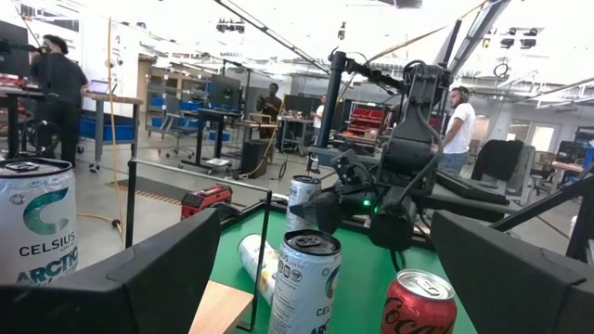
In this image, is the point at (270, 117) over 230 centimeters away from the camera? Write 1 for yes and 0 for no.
1

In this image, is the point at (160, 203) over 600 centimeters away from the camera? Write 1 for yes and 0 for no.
0

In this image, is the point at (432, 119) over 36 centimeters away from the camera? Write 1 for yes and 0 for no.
1

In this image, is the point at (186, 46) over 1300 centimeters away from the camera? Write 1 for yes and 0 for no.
0

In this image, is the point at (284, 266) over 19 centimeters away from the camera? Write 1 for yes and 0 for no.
1

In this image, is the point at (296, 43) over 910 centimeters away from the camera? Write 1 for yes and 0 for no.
0

